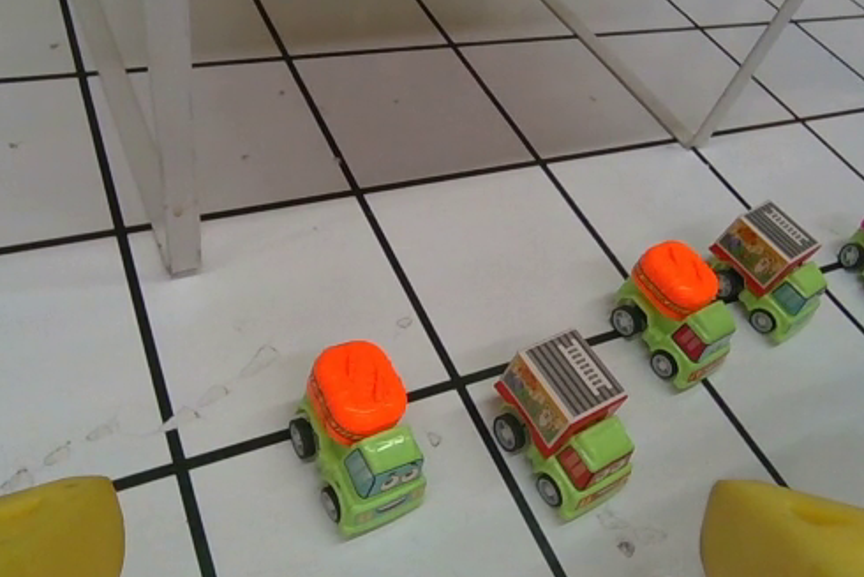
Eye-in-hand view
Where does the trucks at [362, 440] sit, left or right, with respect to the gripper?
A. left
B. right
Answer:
A.
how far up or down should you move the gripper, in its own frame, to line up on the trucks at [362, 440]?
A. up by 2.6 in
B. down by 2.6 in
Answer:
B.
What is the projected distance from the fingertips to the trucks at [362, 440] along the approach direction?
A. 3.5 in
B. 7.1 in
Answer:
A.
